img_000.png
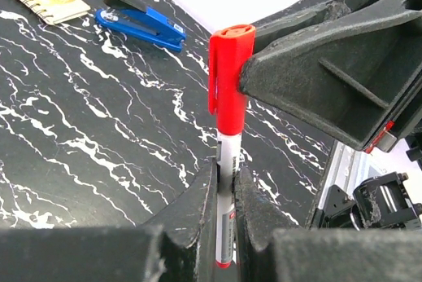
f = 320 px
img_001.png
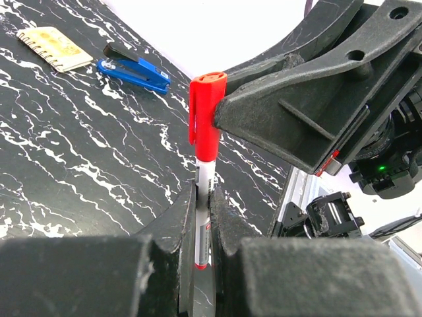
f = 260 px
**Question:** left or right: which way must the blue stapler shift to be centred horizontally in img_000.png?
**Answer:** right

